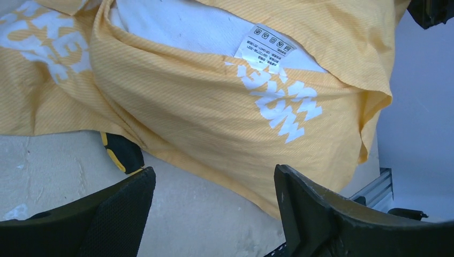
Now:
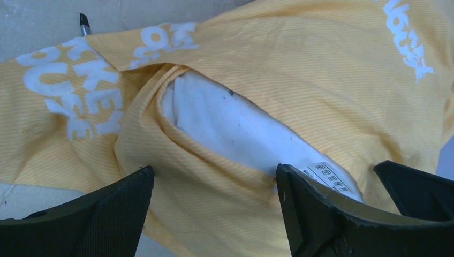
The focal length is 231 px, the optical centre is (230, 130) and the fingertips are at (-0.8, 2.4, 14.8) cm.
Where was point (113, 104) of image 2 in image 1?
[79, 46]
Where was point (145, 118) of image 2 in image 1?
[101, 34]
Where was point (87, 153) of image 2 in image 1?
[75, 91]
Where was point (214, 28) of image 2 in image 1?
out of view
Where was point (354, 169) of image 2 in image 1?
[296, 33]
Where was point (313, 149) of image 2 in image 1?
[251, 23]
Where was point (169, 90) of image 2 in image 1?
[114, 9]
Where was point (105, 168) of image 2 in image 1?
[94, 100]
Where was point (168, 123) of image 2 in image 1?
[120, 31]
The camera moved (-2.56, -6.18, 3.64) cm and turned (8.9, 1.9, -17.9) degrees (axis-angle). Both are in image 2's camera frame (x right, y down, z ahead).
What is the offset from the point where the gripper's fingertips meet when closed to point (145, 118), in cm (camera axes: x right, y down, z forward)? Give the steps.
In image 1: (101, 34)
Lens distortion: small
Corrected for the turn = (101, 34) rotated by (-8.9, -1.9, 17.9) degrees = (128, 38)
Parallax in y = 38 - 118 = -80 px
Pixels from centre = 38 - 130 = -92 px
Depth = (focal length · move down - pixels from centre · move ahead) / parallax = (231 · (-6.18) - (-92) · 3.64) / (-80) = (-1427.58 - (-334.88)) / (-80) = -1092.7 / (-80) = 13.7 cm
Right of the camera = (x - centre x) · depth / focal length = (145 - 230) · 13.7 / 231 = -5.0 cm
Down from the camera = (y - centre y) · depth / focal length = (118 - 130) · 13.7 / 231 = -0.7 cm
Offset = (right, down, depth) - fingertips = (-5.0, -0.7, 13.7) - (-0.8, 2.4, 14.8) = (-4.2, -3.1, -1.1) cm
Between the fingers? no
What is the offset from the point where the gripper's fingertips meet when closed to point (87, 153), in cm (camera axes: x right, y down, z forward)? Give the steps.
In image 1: (75, 91)
Lens distortion: small
Corrected for the turn = (75, 91) rotated by (-8.9, -1.9, 17.9) degrees = (83, 80)
Parallax in y = 80 - 153 = -73 px
Pixels from centre = 80 - 130 = -50 px
Depth = (focal length · move down - pixels from centre · move ahead) / parallax = (231 · (-6.18) - (-50) · 3.64) / (-73) = (-1427.58 - (-182)) / (-73) = -1245.58 / (-73) = 17.1 cm
Right of the camera ≈ -10.7 cm
Down from the camera ≈ 1.8 cm
Offset = (right, down, depth) - fingertips = (-10.7, 1.8, 17.1) - (-0.8, 2.4, 14.8) = (-9.9, -0.6, 2.3) cm
Between the fingers? no
